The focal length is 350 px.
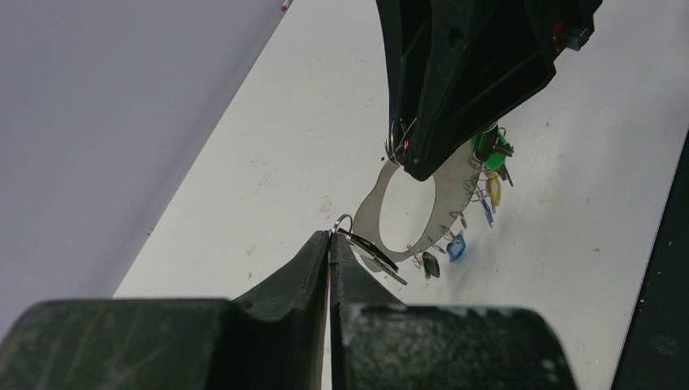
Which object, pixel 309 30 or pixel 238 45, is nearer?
pixel 309 30

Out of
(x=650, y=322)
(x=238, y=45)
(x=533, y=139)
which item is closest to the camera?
(x=650, y=322)

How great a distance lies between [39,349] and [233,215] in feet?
1.884

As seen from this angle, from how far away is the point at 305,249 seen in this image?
12.0 cm

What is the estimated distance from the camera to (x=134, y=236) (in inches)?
27.09

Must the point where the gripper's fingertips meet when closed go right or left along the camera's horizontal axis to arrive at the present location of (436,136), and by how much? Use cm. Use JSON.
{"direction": "right", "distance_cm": 4.9}

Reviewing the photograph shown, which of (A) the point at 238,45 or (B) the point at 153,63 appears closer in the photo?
(B) the point at 153,63

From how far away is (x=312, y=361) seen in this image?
89 mm

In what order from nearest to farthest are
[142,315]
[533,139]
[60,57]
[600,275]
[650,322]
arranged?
[142,315], [650,322], [600,275], [533,139], [60,57]

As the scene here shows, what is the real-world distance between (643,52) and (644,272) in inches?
9.72

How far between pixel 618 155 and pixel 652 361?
0.191 metres

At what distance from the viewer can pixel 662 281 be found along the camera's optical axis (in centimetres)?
29.6

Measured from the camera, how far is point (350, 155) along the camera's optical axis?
0.518 metres

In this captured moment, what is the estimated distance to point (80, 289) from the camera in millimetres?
641

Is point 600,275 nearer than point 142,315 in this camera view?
No

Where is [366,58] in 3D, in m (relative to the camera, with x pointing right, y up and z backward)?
(0.040, 0.238, -0.591)

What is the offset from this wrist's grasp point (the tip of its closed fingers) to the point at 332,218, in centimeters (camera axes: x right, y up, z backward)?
(-0.8, -1.0, -33.6)

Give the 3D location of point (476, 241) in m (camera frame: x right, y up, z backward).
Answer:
(0.146, -0.046, -0.383)

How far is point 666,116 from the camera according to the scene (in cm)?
34.6

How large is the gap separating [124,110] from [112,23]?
0.457ft

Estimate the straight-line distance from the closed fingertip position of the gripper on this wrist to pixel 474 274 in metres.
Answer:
0.271

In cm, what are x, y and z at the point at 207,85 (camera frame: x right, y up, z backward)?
(-28.0, 23.6, -72.6)

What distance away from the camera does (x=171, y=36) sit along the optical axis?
2.113 ft

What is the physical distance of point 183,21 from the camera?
65.4cm

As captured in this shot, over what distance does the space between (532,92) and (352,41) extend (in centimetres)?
52.3

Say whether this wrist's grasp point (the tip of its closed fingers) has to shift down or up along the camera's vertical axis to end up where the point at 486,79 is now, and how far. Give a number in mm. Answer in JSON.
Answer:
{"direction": "up", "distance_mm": 69}

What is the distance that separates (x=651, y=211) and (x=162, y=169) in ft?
2.467
